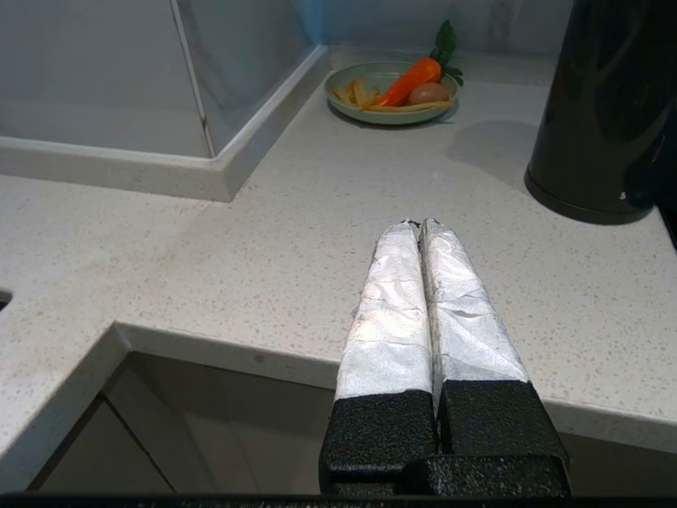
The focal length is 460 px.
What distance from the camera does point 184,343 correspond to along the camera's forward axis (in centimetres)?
37.9

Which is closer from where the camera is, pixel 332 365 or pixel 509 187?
pixel 332 365

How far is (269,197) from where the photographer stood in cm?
50.7

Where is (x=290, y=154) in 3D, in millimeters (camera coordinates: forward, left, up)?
(574, 57, 123)

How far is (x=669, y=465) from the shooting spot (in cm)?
31.0

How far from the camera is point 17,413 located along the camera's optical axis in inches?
12.93

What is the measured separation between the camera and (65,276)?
43.0 cm

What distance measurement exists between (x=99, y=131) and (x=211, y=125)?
4.95 inches

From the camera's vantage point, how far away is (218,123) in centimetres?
48.4

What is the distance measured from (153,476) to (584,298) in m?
0.470

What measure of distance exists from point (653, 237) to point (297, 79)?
49.6 cm

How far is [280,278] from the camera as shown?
412mm

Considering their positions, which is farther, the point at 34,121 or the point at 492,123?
the point at 492,123

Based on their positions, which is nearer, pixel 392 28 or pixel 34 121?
pixel 34 121

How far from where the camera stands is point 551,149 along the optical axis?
0.448 meters

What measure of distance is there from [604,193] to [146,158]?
18.42 inches

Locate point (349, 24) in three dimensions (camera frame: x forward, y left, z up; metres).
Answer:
(0.750, -0.020, 0.375)

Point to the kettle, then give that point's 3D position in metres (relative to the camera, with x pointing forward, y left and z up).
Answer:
[630, 106], at (0.373, -0.251, 0.127)
